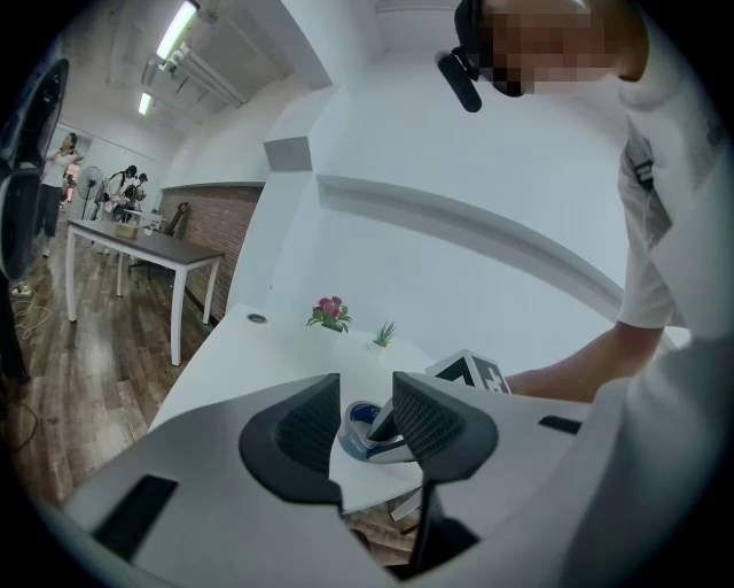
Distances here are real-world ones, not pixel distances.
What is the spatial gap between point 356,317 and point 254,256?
77.0 cm

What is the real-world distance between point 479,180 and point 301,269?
1.146 metres

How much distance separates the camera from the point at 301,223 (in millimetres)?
973

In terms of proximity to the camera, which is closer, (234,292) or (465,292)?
(465,292)

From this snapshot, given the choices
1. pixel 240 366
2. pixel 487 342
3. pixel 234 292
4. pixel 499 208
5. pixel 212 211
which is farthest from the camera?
pixel 212 211

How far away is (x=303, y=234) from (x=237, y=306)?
0.649 metres

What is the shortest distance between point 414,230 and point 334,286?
22.24 inches

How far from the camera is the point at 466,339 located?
2.665 feet

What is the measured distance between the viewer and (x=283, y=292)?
104.4 cm

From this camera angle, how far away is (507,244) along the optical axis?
0.755 metres

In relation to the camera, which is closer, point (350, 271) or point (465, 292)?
point (465, 292)

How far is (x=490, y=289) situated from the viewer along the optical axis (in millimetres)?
783

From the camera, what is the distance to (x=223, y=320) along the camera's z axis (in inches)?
15.93

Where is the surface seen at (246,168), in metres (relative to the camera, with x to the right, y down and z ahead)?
(-1.118, -1.146, 1.204)

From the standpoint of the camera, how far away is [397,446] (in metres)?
0.177

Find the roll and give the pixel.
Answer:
(360, 427)

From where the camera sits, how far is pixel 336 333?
501 millimetres

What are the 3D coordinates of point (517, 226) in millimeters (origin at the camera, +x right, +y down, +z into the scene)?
(716, -310, 639)
